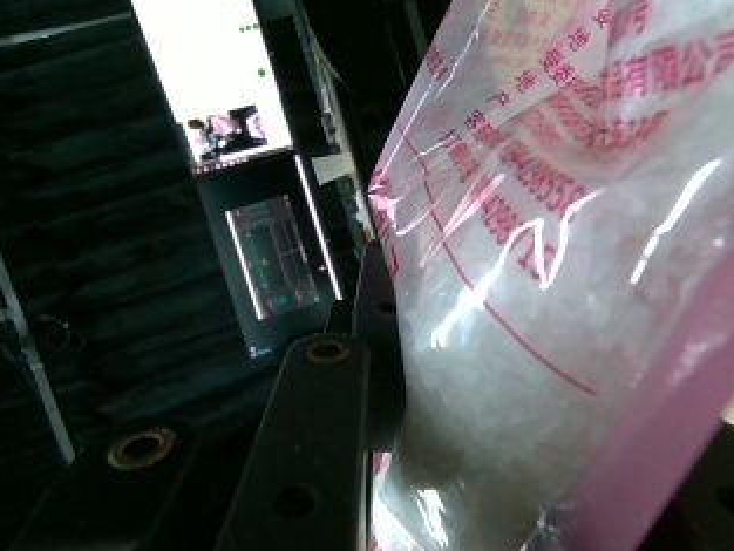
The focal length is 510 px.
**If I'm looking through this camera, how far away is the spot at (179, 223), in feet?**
It's about 7.1 ft away.

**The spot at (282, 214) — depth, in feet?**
I'd say 5.5 ft.

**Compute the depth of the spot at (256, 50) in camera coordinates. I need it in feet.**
It's about 5.3 ft away.

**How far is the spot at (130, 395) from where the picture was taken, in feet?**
7.4 ft or so.

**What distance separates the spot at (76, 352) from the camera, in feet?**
It's about 7.3 ft away.

